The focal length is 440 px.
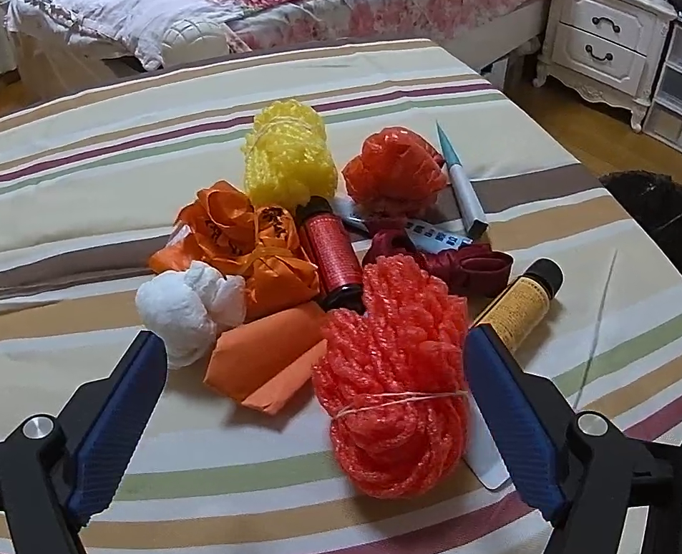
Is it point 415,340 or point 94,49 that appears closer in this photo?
point 415,340

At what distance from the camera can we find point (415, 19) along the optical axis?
0.852 m

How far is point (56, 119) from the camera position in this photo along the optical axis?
1.119ft

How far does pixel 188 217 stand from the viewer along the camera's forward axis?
0.668 feet

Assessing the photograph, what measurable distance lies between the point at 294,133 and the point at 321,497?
17.8 cm

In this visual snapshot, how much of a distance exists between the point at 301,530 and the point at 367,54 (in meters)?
0.412

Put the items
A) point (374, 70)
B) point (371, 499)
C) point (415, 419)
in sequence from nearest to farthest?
point (415, 419)
point (371, 499)
point (374, 70)

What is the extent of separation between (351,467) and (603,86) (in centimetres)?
193.0

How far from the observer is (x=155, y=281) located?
0.178m

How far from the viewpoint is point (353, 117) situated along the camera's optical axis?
321mm

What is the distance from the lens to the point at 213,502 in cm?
15.0

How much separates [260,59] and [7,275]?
314 millimetres

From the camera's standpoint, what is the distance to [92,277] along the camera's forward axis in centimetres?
21.9

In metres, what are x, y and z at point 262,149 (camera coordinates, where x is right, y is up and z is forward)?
(-0.043, 0.070, 0.232)

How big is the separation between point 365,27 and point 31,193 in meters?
0.700

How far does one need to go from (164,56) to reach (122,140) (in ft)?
0.832

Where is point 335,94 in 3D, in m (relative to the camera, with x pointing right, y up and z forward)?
(-0.004, 0.152, 0.345)

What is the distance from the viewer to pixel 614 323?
197 mm

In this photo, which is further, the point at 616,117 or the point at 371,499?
the point at 616,117

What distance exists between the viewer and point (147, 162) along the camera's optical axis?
28.7cm

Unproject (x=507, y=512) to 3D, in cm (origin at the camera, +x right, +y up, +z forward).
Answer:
(6.5, -9.3, 14.4)

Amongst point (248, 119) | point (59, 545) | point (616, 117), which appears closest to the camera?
point (59, 545)
